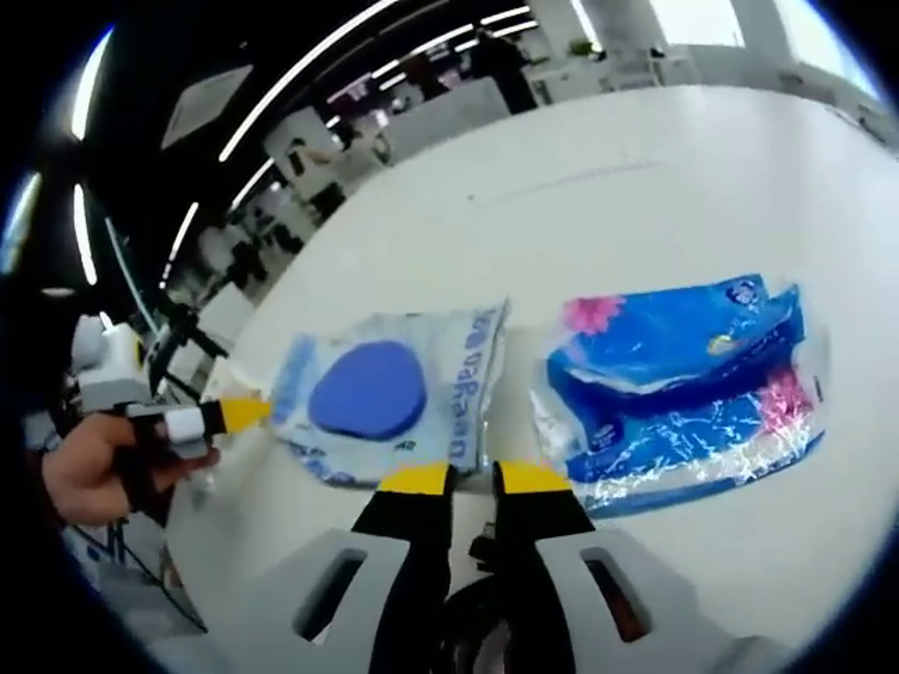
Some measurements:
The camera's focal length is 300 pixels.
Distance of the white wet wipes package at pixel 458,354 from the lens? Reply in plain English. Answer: Estimated at 16.6cm.
